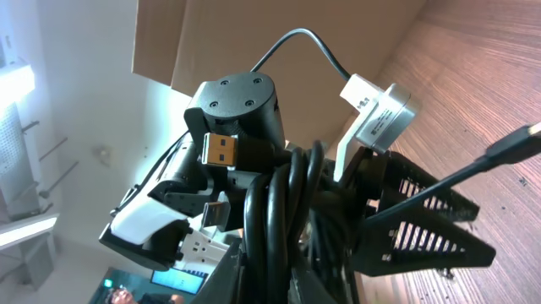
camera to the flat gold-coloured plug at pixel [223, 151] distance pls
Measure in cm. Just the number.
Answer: 18.9
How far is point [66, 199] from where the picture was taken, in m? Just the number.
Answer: 3.688
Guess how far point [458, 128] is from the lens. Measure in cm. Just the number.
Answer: 45.2
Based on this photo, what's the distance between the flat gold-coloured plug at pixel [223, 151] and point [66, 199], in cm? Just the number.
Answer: 447.3
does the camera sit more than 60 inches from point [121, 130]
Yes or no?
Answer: yes
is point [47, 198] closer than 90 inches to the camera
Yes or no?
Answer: no
